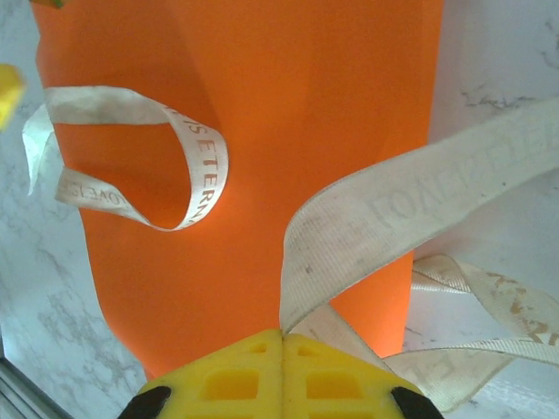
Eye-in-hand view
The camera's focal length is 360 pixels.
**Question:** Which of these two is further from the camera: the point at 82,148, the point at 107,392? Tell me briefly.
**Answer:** The point at 107,392, it's more distant.

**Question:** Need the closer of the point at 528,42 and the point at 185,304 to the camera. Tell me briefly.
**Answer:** The point at 528,42 is closest.

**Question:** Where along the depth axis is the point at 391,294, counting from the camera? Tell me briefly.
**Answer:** The camera is 15.1 centimeters from the point at 391,294.

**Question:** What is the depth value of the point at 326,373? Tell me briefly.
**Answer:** 7.0 centimeters or so.

